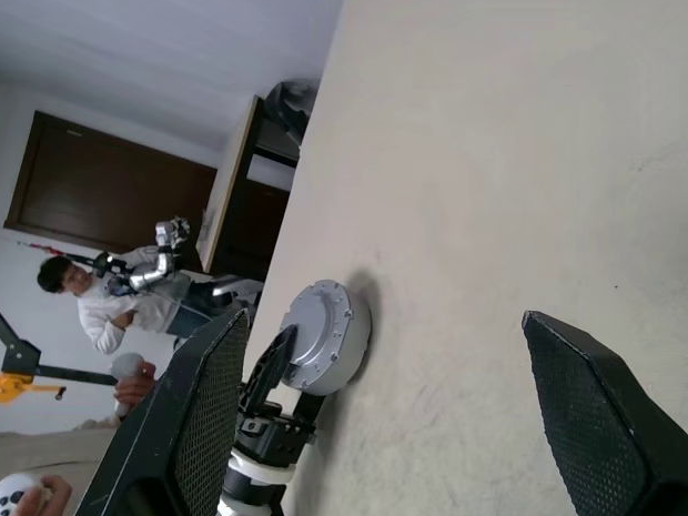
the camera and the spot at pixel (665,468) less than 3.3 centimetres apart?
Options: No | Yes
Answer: No
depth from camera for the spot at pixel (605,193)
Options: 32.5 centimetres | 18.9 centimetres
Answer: 18.9 centimetres
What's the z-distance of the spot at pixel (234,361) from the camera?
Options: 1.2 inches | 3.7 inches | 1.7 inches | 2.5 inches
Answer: 3.7 inches
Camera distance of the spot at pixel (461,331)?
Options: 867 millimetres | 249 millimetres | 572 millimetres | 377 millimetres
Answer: 249 millimetres
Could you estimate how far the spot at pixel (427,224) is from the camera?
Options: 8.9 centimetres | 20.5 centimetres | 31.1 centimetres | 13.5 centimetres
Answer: 31.1 centimetres
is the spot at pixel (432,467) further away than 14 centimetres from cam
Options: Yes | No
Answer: Yes
